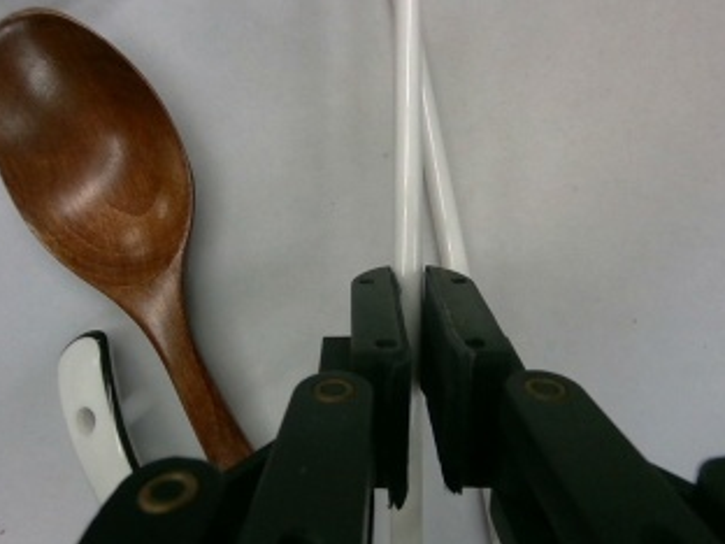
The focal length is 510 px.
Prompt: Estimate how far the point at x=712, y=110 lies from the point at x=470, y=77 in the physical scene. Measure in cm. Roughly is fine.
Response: 7 centimeters

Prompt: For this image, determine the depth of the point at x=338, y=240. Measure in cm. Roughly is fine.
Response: 13 centimeters

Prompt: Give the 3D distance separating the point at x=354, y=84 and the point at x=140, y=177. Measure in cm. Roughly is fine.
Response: 6 centimeters

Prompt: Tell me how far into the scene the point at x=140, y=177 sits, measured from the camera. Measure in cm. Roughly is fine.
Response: 12 centimeters

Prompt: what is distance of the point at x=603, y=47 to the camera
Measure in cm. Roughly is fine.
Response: 14 centimeters

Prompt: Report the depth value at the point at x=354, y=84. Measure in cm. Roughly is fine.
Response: 14 centimeters

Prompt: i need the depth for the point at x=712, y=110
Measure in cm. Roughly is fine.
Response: 14 centimeters

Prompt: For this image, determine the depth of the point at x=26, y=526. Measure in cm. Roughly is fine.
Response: 13 centimeters

